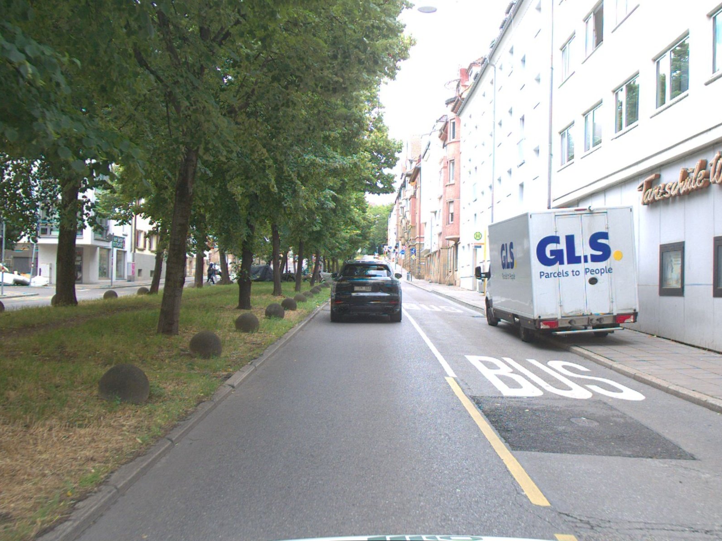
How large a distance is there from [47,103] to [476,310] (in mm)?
24390

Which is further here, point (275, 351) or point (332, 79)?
point (275, 351)

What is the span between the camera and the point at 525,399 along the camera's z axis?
901cm

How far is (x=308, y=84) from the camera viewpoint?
1105cm

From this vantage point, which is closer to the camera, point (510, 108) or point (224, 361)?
point (224, 361)

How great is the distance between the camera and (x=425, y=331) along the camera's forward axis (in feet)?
59.0

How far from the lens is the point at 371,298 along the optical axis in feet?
62.0

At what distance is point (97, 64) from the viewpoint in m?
6.39

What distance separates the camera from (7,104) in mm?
4640

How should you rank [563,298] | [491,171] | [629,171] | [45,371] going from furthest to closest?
[491,171] → [629,171] → [563,298] → [45,371]

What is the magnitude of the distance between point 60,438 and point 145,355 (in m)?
4.75

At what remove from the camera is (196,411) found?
7.32 meters

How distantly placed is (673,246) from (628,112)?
4663 millimetres

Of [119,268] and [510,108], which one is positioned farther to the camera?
[119,268]

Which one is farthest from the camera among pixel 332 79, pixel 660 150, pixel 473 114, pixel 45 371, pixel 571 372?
pixel 473 114

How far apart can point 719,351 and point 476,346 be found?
15.2 feet

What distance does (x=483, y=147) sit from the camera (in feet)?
147

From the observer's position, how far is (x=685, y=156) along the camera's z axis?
1503cm

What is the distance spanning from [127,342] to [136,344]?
13 cm

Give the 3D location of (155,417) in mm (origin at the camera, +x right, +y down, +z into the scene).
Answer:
(-1881, 1285, 6749)

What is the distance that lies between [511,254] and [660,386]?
281 inches

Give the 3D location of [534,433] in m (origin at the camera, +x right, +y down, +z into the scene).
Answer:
(1.71, 1.52, 7.09)

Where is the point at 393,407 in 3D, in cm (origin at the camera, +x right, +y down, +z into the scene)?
(37, 148, 828)
